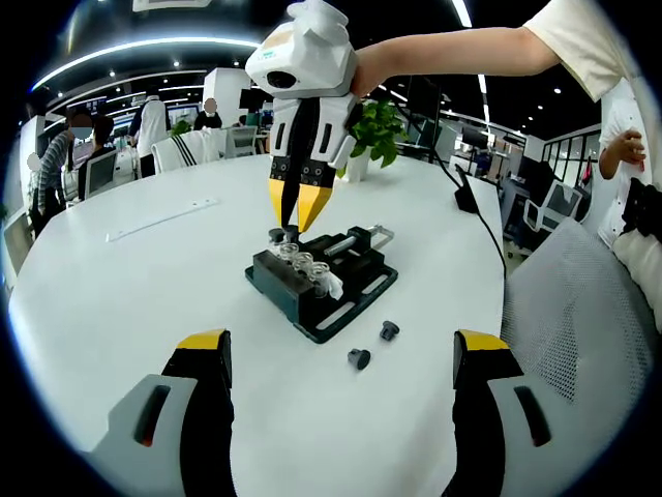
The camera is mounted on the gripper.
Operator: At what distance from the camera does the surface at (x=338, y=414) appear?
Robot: 12.5 cm
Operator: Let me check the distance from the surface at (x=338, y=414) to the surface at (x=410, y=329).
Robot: 11.6 cm
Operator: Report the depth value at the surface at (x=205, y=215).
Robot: 39.1 cm
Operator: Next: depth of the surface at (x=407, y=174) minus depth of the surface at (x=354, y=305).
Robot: 77.8 cm
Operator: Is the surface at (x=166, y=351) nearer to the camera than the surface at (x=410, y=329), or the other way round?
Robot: The surface at (x=166, y=351)
